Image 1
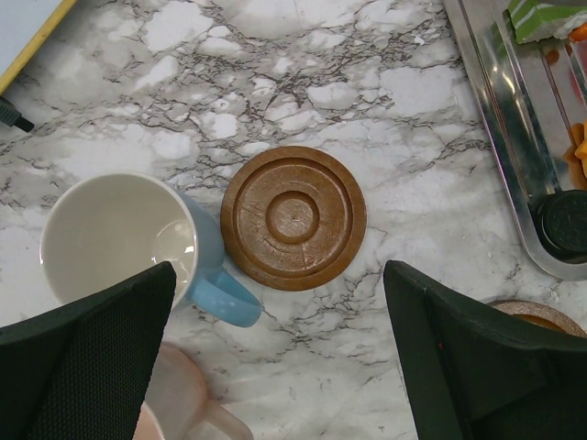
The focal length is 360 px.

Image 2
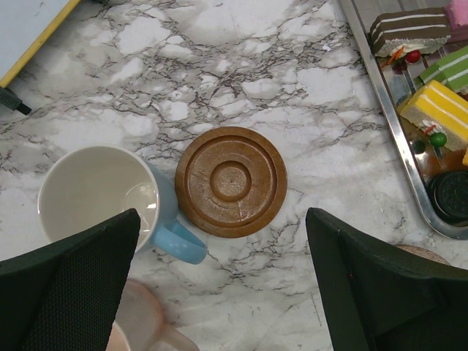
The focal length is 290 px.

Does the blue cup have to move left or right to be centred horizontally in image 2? Right
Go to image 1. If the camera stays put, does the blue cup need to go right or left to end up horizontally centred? Right
